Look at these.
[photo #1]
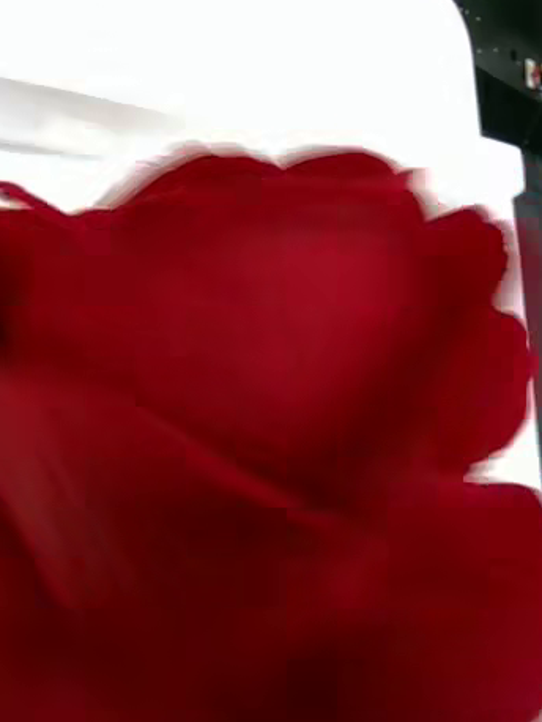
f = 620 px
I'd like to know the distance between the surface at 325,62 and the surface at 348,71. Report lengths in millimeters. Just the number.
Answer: 17
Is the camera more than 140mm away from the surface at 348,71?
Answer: Yes.
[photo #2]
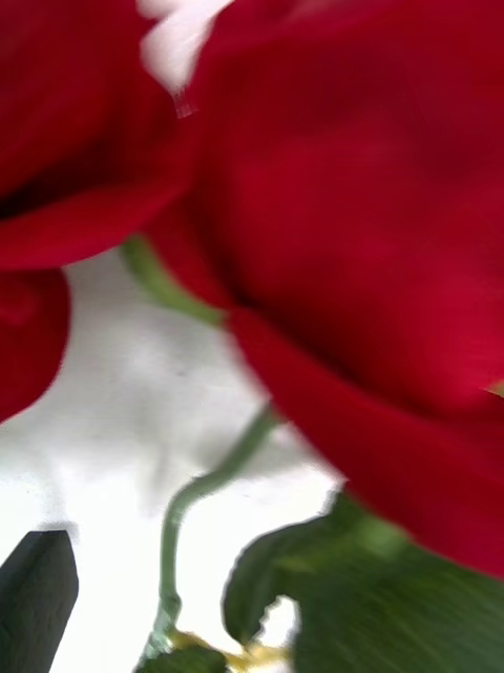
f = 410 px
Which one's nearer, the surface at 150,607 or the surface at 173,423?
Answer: surface at 173,423
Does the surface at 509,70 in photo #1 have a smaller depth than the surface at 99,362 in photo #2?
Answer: No.
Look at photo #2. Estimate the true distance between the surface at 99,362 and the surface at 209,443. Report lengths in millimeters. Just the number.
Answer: 35
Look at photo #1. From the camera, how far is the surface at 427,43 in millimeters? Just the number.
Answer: 367
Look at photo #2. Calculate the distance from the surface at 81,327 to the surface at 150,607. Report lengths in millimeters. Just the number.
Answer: 90
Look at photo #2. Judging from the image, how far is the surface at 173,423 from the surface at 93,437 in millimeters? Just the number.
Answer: 19
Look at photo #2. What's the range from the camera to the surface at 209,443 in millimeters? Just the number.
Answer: 106
